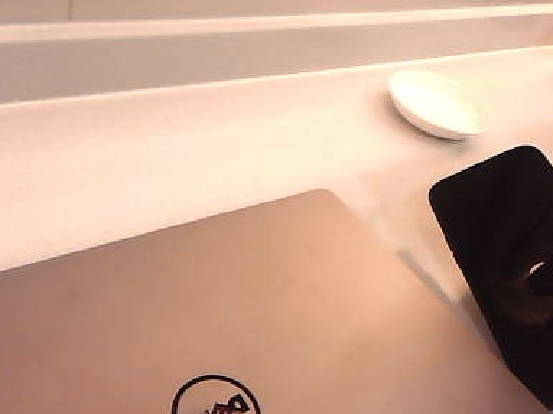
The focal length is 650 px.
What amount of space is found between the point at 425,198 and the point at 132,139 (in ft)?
0.749

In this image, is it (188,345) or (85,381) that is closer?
(85,381)

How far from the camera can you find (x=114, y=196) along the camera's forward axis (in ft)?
1.362

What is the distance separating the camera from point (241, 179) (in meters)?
0.466

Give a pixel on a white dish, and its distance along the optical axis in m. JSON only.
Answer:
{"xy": [438, 104], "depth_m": 0.632}

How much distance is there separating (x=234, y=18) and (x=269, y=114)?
8.7cm

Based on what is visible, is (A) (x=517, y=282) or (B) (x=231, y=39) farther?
(B) (x=231, y=39)

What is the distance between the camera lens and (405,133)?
1.910ft

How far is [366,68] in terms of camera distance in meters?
0.664

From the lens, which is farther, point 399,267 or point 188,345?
point 399,267

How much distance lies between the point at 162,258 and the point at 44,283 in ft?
0.205

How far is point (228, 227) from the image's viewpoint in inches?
15.33

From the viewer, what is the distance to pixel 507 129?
646 millimetres

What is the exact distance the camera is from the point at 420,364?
0.349 metres

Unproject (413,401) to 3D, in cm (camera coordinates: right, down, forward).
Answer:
(6.8, 9.7, 32.9)

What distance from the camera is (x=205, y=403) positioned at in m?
0.297

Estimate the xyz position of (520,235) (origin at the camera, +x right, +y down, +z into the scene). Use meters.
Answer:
(0.158, 0.019, 0.428)

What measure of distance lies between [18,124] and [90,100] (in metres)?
0.063
